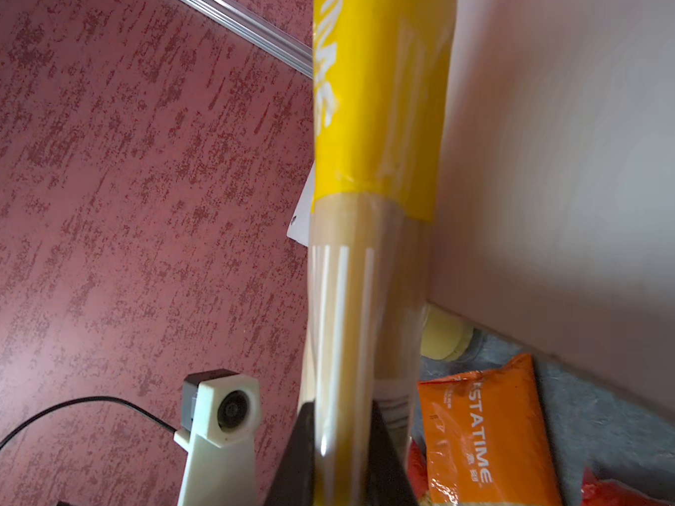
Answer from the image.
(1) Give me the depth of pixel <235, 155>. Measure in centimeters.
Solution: 60 cm
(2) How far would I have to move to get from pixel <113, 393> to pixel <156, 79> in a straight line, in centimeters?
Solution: 50 cm
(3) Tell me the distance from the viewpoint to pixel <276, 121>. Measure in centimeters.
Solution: 62 cm
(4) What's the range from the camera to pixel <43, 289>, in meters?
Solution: 0.53 m
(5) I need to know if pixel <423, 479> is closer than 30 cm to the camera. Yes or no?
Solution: no
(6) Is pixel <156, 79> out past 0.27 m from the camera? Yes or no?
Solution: yes
